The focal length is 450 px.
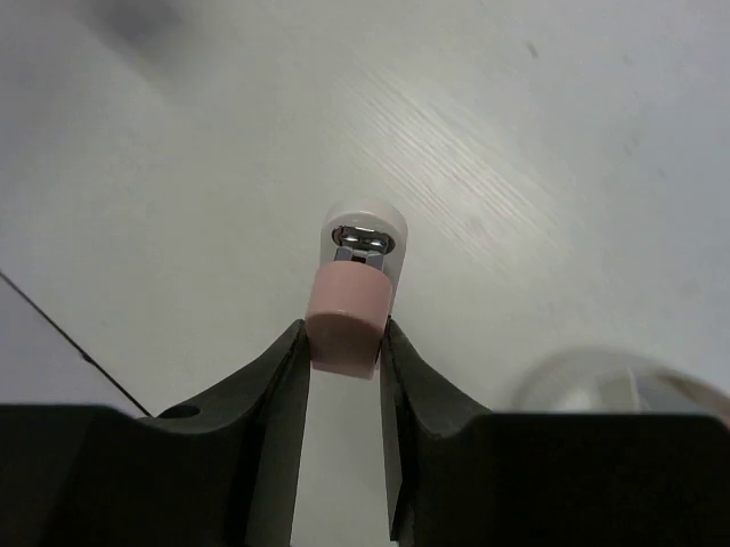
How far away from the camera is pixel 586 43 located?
1.184 ft

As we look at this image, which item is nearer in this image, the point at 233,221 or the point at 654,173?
the point at 654,173

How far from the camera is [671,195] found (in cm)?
35.6

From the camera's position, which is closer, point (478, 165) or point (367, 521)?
point (478, 165)

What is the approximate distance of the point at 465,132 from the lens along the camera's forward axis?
1.244ft

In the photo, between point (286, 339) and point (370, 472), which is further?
point (370, 472)

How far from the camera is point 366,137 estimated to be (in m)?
0.392

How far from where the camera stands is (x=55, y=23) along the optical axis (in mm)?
434

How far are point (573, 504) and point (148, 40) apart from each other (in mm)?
510

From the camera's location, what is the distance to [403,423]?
0.221 ft

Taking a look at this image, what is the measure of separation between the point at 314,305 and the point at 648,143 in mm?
355

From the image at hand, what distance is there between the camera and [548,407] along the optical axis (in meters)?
0.377

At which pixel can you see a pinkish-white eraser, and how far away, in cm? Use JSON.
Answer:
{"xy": [350, 311], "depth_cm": 12.3}

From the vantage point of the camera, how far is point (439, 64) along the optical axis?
0.380m

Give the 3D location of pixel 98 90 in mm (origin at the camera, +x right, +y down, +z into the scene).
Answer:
(-260, -185, 430)

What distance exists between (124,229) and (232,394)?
0.413 meters

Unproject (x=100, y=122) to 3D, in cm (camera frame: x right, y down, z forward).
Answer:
(-25.8, -15.4, 43.2)

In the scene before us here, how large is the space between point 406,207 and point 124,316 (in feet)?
0.964
